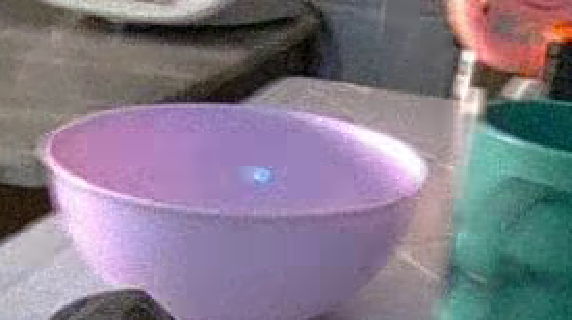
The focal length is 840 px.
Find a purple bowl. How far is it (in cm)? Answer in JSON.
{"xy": [250, 215], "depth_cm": 26.9}
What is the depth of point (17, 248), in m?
0.365
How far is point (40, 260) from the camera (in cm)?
35.4
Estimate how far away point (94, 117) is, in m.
0.343
